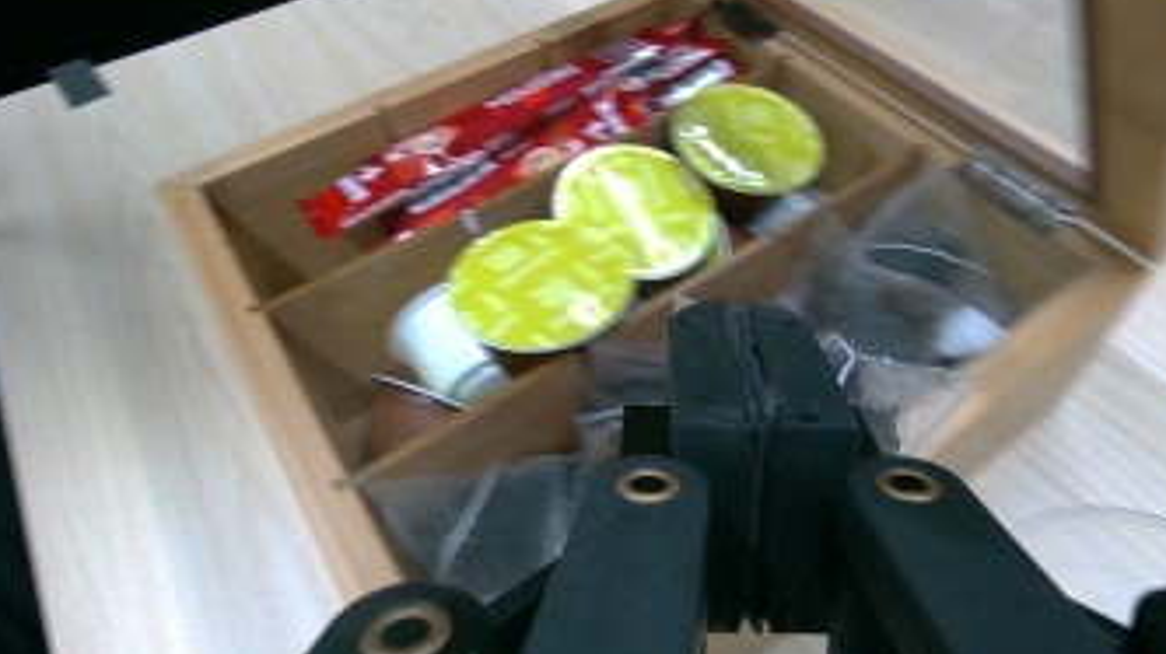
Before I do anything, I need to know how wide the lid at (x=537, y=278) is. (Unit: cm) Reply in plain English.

5.1 centimetres or so.

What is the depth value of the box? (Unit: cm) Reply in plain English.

About 22.6 centimetres.

